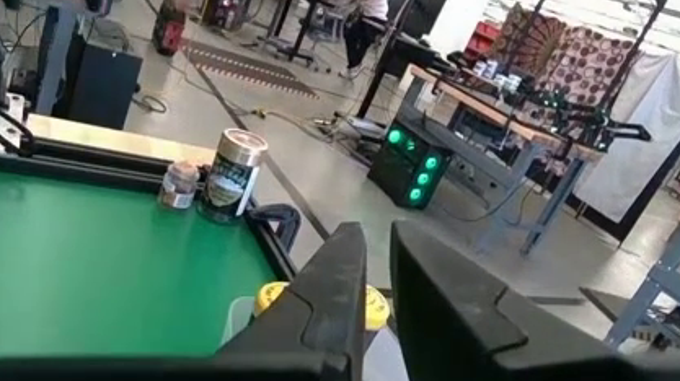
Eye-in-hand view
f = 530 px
> i need the depth for the spot at [165, 165]
Roughly is fine.
Approx. 72 centimetres.
> i need the depth for the spot at [82, 297]
Roughly is fine.
Approx. 46 centimetres.
> i need the depth for the spot at [578, 246]
Roughly is fine.
Approx. 442 centimetres.
> i need the depth for the spot at [157, 290]
Roughly is fine.
Approx. 51 centimetres.
> i need the depth for the spot at [553, 279]
Roughly is fine.
Approx. 356 centimetres.
